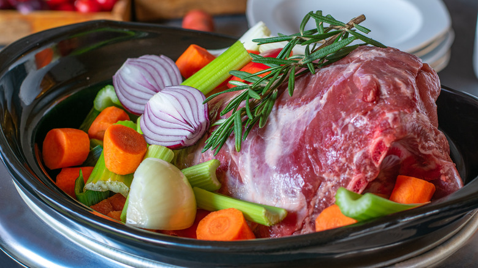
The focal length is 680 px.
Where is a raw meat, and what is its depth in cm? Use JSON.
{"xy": [339, 139], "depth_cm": 46.5}
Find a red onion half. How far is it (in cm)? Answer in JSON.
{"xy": [144, 80], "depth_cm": 59.5}
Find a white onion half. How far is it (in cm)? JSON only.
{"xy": [160, 197], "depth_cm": 47.0}
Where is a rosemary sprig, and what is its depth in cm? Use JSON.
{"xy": [284, 73], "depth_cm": 50.1}
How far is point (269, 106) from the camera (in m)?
0.49
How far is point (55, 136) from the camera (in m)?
0.57
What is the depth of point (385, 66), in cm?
48.1
